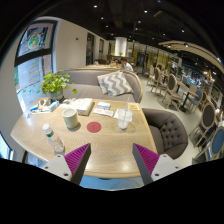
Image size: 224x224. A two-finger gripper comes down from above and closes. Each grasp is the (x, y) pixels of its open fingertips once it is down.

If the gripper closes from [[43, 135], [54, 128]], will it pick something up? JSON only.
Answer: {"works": true}

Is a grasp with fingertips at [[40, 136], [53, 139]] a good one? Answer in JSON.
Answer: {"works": false, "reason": "misses"}

